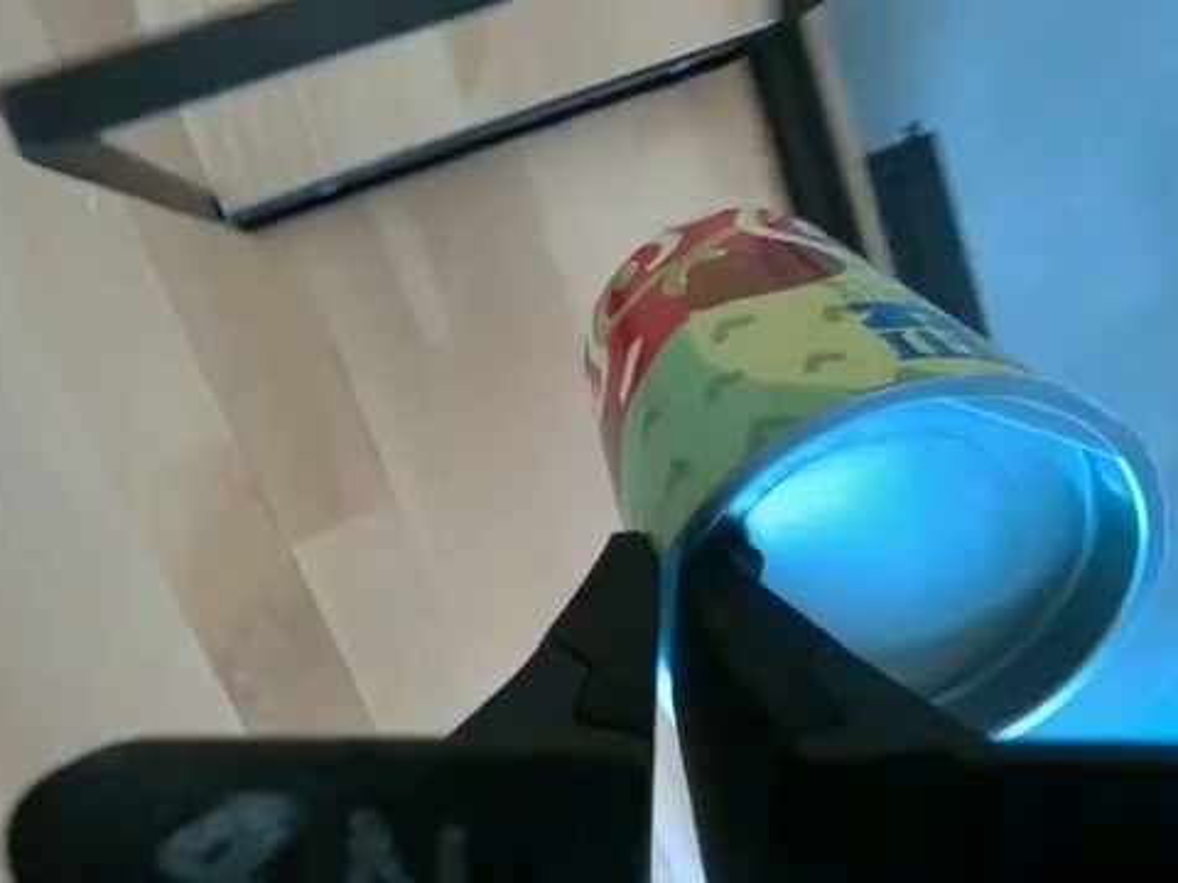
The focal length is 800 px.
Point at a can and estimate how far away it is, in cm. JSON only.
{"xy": [825, 420], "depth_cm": 9.1}
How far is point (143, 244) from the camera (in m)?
0.29
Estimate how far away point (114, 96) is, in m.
0.12
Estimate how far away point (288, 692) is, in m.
0.33
